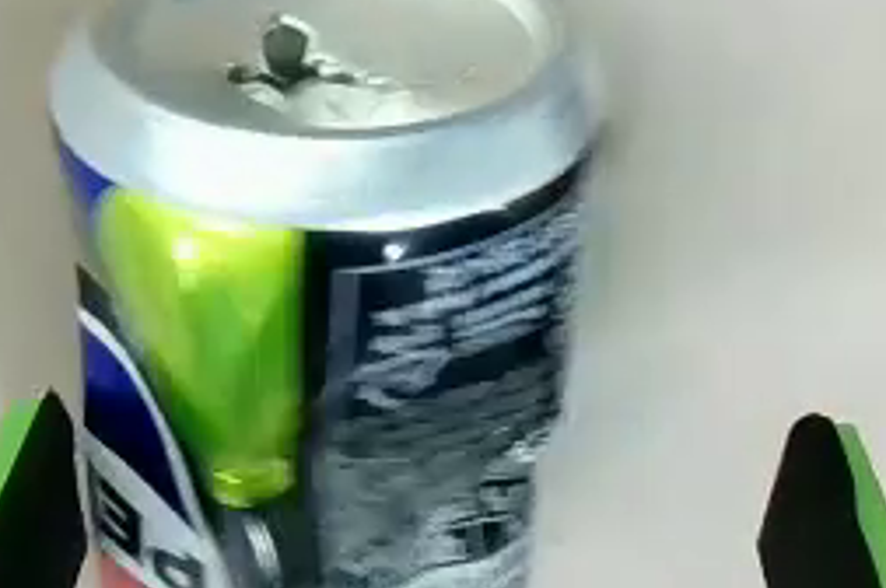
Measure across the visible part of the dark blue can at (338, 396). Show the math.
Actual size ~ 4.8 cm
Edge pixels: (83, 418), (565, 378)
Size in the image = sqrt((565 - 83)**2 + (418 - 378)**2) = 484 px
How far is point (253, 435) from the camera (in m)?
0.11
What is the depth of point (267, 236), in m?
0.10
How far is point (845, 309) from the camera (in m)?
0.18
